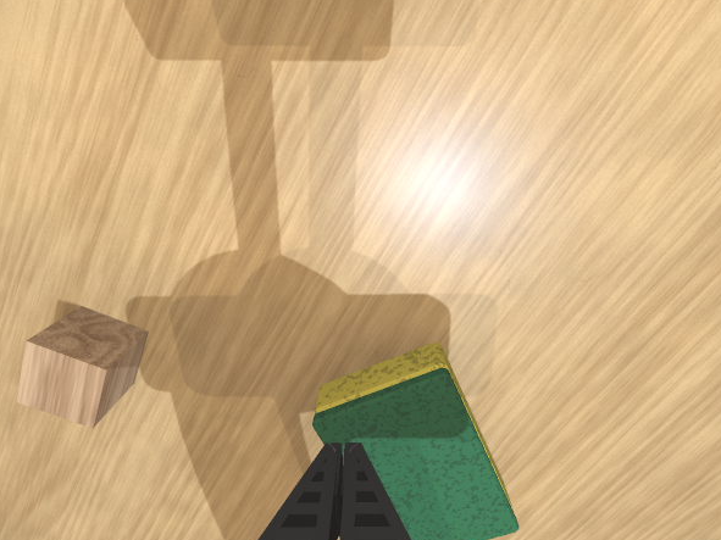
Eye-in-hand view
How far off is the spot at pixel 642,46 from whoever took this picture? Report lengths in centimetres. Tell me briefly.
About 13.6 cm from the camera.
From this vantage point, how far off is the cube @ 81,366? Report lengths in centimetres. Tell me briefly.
Maybe 15.2 cm.
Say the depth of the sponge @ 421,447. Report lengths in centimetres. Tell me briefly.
Approximately 16.4 cm.
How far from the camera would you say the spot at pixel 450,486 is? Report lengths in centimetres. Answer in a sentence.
It's about 17.1 cm away.
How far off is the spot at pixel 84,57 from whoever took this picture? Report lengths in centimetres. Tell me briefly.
Depth: 14.4 cm.
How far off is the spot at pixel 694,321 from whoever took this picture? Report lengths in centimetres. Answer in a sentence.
The spot at pixel 694,321 sits about 16.9 cm away.
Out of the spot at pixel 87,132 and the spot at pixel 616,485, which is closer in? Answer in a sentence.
The spot at pixel 87,132 is closer.
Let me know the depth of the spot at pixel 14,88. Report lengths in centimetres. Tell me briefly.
14.8 cm, roughly.
